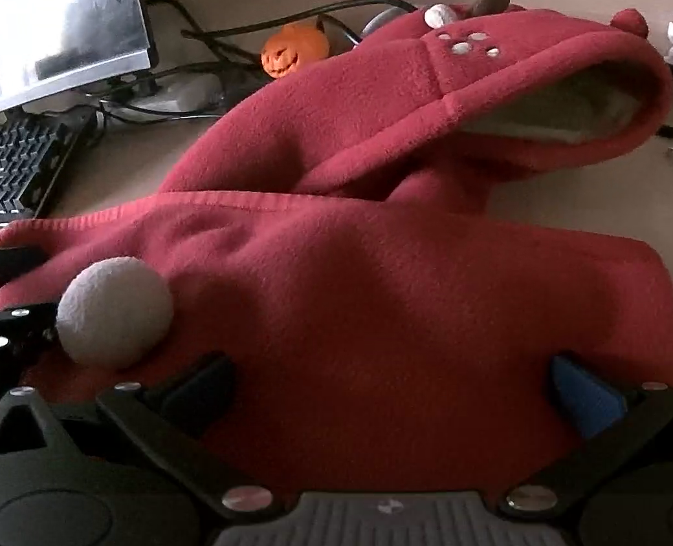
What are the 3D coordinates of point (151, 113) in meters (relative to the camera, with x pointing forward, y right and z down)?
(0.427, -0.182, -0.151)

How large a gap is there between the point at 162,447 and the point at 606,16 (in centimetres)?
36.9

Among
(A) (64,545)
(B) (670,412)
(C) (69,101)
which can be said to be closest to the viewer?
(A) (64,545)

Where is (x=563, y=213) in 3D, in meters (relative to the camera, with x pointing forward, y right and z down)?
(0.207, 0.105, -0.027)

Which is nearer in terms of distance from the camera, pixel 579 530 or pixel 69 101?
pixel 579 530

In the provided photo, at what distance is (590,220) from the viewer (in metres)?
0.199

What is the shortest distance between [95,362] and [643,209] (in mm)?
238

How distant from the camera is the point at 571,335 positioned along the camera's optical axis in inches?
4.63

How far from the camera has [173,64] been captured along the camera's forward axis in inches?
17.19

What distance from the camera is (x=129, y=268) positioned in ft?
0.460

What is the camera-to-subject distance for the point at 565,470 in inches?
2.41

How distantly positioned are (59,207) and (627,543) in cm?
41.4

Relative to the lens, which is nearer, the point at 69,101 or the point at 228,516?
the point at 228,516

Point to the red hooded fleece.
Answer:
(385, 298)

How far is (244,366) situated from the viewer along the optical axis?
0.129 metres

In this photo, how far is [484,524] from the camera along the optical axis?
5.3 centimetres

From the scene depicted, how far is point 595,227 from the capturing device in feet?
0.638
